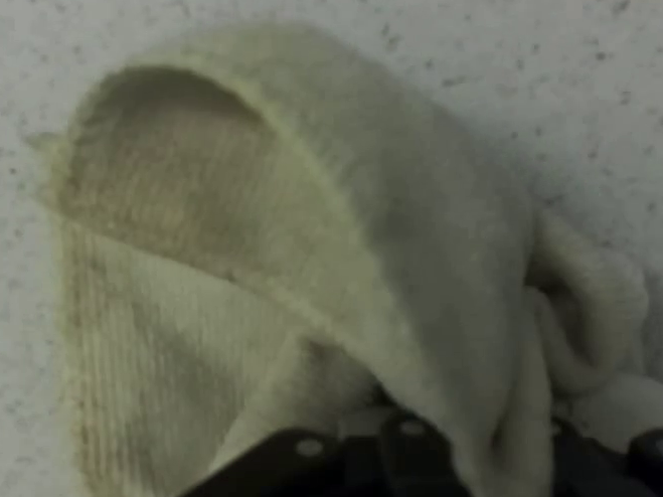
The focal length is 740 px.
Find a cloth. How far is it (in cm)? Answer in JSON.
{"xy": [321, 269], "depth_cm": 14.5}
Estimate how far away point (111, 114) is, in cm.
15.4
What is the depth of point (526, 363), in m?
0.14
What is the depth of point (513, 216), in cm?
14.7
